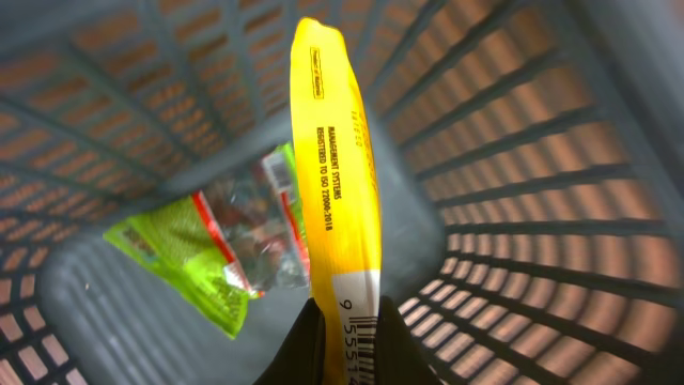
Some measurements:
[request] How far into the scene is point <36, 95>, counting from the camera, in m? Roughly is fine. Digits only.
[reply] 0.16
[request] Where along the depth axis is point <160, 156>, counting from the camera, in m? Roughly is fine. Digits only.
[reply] 0.27
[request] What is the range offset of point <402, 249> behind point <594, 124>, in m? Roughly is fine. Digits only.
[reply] 0.19
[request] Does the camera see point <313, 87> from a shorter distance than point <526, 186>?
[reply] Yes.
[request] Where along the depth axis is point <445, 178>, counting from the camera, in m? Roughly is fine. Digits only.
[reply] 0.32
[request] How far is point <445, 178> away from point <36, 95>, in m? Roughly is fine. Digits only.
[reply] 0.29
